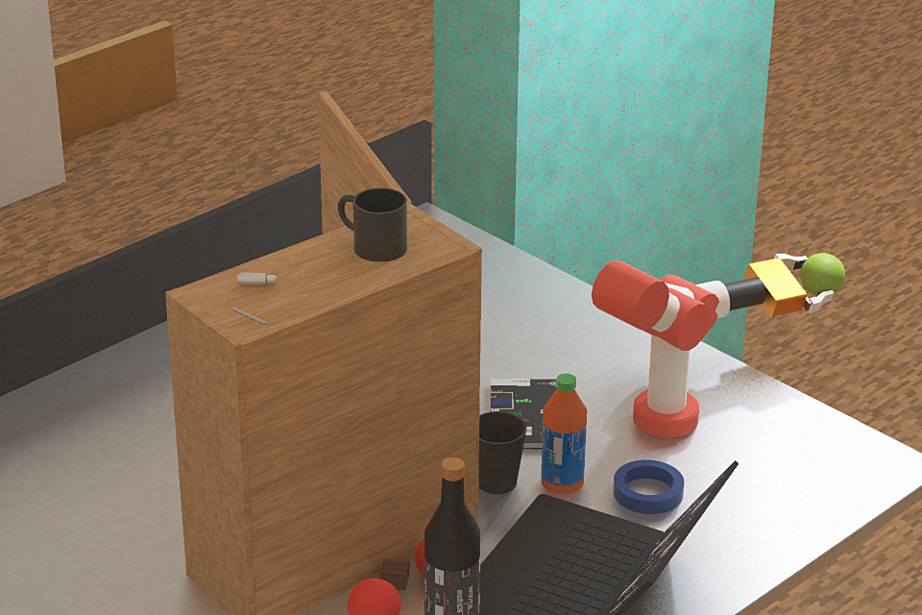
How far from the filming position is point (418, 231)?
3047mm

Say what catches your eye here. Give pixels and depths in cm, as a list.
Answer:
- block (395,573): 311.4 cm

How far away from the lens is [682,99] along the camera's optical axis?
4470 millimetres

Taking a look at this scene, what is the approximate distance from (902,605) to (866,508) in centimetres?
115.8

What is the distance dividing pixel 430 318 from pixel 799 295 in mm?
862

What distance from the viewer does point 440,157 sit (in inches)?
170.32

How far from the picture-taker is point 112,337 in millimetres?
3671

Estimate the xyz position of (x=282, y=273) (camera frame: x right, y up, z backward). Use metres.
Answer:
(-0.242, 0.046, -2.946)

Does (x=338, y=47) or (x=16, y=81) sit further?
(x=338, y=47)

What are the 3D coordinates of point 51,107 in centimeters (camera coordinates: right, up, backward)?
(-108.6, 53.1, -575.4)

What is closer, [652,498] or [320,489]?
[320,489]

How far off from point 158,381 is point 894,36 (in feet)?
12.409

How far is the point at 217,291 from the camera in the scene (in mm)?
2904

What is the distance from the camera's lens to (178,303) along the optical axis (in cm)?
288.0

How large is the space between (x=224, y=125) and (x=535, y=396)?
285.5 cm

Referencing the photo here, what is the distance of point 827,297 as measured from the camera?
3.639 m

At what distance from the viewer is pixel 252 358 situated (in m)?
2.812

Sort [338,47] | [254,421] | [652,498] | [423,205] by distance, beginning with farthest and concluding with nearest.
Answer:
[338,47] → [423,205] → [652,498] → [254,421]
